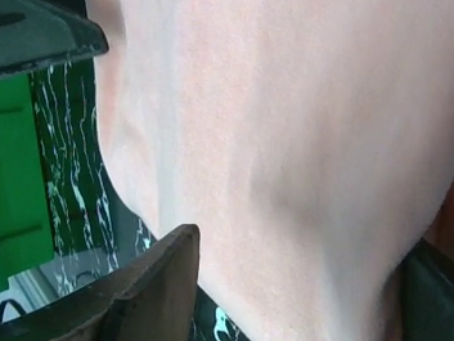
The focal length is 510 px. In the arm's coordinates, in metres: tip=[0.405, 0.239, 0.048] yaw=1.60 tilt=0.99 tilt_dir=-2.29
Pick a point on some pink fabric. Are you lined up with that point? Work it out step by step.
Pink fabric: pixel (331, 27)
Going straight down, the gripper lands at: (317, 228)
Gap right in the image ~ 0.000 m
Gap up in the image ~ 0.059 m
Image right, in the arm's axes = (cos(yaw), sin(yaw)) = (cos(1.60), sin(1.60)) = (-0.029, 1.000)
Image up, in the arm's axes = (-sin(yaw), cos(yaw)) = (-1.000, -0.029)
Move = gap right * image right + gap up * image up = 0.000 * (-0.029, 1.000) + 0.059 * (-1.000, -0.029) = (-0.059, -0.002) m
Goal = tip + move = (0.405, 0.239) + (-0.059, -0.002) = (0.346, 0.237) m
Distance to move = sqrt((-0.059)**2 + (-0.002)**2) = 0.059 m
Lined up (within 0.02 m)? 0.059 >= 0.02, so no
